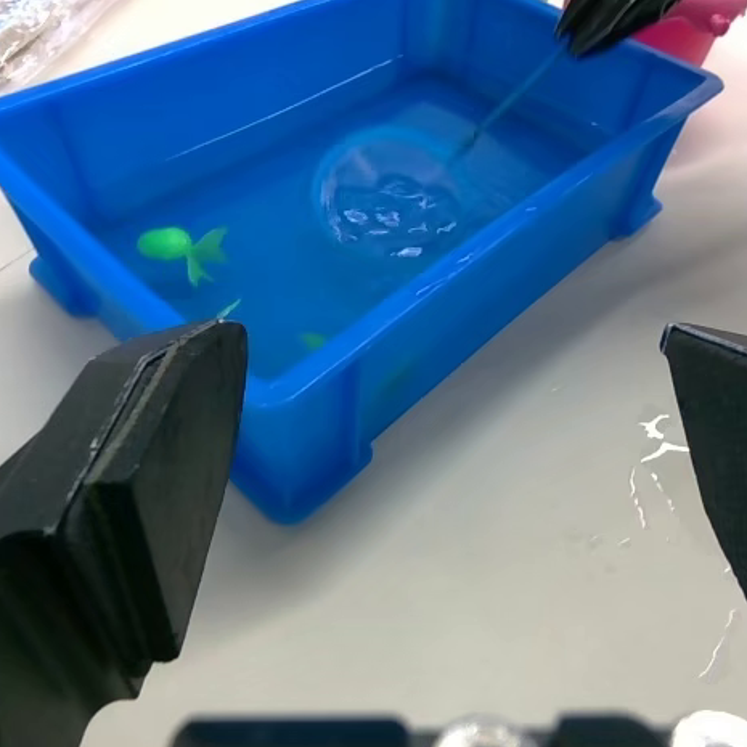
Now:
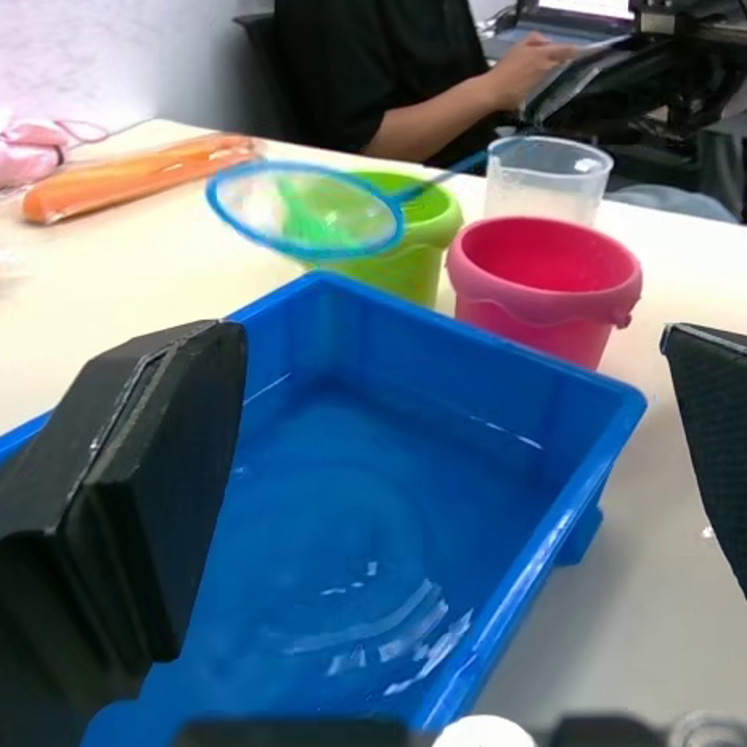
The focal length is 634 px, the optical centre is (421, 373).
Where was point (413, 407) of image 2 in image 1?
[507, 100]
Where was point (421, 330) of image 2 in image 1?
[527, 19]
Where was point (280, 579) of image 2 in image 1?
[383, 210]
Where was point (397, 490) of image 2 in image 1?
[485, 164]
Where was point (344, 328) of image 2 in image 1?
[453, 17]
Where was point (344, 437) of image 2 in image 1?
[442, 121]
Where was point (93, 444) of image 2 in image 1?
on the gripper
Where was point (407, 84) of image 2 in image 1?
out of view
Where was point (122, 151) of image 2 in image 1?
out of view
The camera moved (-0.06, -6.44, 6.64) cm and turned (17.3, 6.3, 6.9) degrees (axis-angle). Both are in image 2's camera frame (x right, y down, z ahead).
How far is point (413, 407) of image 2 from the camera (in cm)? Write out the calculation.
In image 1: (507, 100)
Lens distortion: small
Without the rotation = (507, 100) rotated by (-17.3, -6.3, -6.9) degrees = (413, 304)
Disparity in y = 304 − 407 = -103 px
Pixels from centre = 304 − 373 = -69 px
Depth = (focal length × move down − pixels from centre × move ahead) ÷ disparity = (634 × (-6.44) − (-69) × 6.64) ÷ (-103) = (-4082.96 − (-458.16)) ÷ (-103) = -3624.8 ÷ (-103) = 35.2 cm
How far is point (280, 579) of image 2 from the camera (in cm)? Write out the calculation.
In image 1: (383, 210)
Lens distortion: small
Without the rotation = (383, 210) rotated by (-17.3, -6.3, -6.9) degrees = (306, 414)
Disparity in y = 414 − 579 = -165 px
Pixels from centre = 414 − 373 = 41 px
Depth = (focal length × move down − pixels from centre × move ahead) ÷ disparity = (634 × (-6.44) − 41 × 6.64) ÷ (-165) = (-4082.96 − 272.24) ÷ (-165) = -4355.2 ÷ (-165) = 26.4 cm
